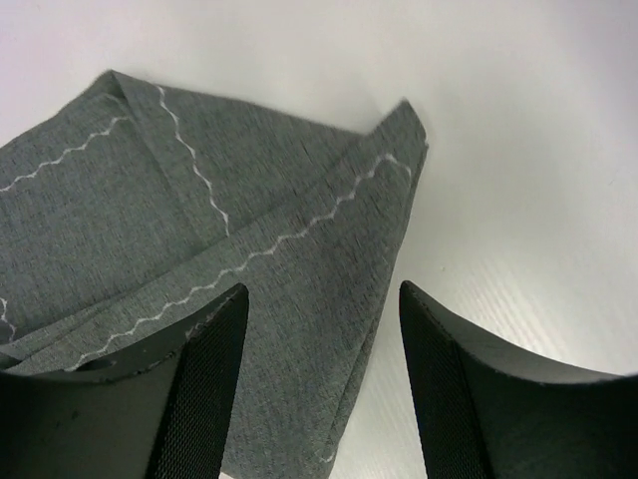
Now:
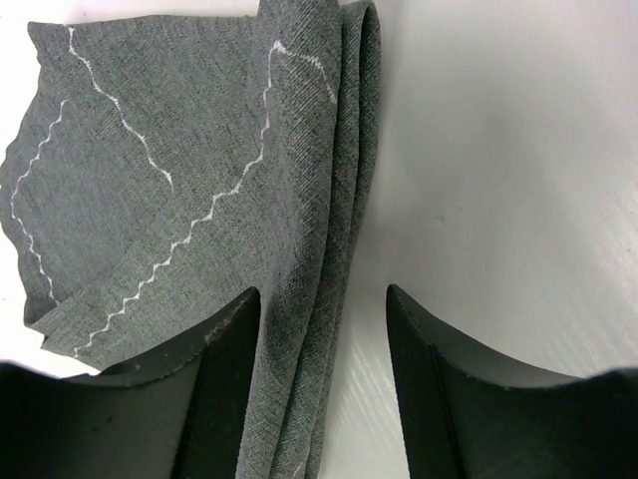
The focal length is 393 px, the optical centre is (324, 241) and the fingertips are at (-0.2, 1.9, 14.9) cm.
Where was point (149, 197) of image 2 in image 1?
[200, 230]
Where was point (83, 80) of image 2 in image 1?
[167, 129]
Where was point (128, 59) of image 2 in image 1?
[212, 124]
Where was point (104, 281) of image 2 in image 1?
[121, 301]
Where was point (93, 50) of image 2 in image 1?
[183, 110]
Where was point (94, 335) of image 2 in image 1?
[85, 357]
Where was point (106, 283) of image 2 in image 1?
[124, 303]
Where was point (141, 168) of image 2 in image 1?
[201, 206]
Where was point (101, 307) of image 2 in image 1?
[106, 327]
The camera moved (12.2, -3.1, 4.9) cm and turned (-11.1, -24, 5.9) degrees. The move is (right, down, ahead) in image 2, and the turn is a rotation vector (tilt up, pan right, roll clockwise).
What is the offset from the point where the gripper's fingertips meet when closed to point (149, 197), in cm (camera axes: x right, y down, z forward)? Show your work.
In image 1: (200, 230)
Lens distortion: small
Without the rotation = (200, 230) rotated by (11.1, 24, -5.9) degrees = (364, 158)
Shift in x = 364 − 149 = 215 px
Pixels from centre = 364 − 324 = 40 px
Depth = (focal length × move right − pixels from centre × move ahead) ÷ shift = (393 × 12.2 − 40 × 4.9) ÷ 215 = (4794.6 − 196) ÷ 215 = 4598.6 ÷ 215 = 21.4 cm
Right of the camera = (x − centre x) × depth ÷ focal length = (149 − 324) × 21.4 ÷ 393 = -9.5 cm
Down from the camera = (y − centre y) × depth ÷ focal length = (197 − 241) × 21.4 ÷ 393 = -2.4 cm
Offset = (right, down, depth) − fingertips = (-9.5, -2.4, 21.4) − (-0.2, 1.9, 14.9) = (-9.3, -4.3, 6.5) cm
Is that point where the fingertips would close? no
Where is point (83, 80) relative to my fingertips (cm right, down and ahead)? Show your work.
In image 1: (167, 129)
Lens distortion: small
Without the rotation = (167, 129) rotated by (11.1, 24, -5.9) degrees = (321, 62)
Shift in x = 321 − 83 = 238 px
Pixels from centre = 321 − 324 = -3 px
Depth = (focal length × move right − pixels from centre × move ahead) ÷ shift = (393 × 12.2 − (-3) × 4.9) ÷ 238 = (4794.6 − (-14.7)) ÷ 238 = 4809.3 ÷ 238 = 20.2 cm
Right of the camera ≈ -12.6 cm
Down from the camera ≈ -8.4 cm
Offset = (right, down, depth) − fingertips = (-12.6, -8.4, 20.2) − (-0.2, 1.9, 14.9) = (-12.4, -10.3, 5.3) cm
Is that point where the fingertips would close? no
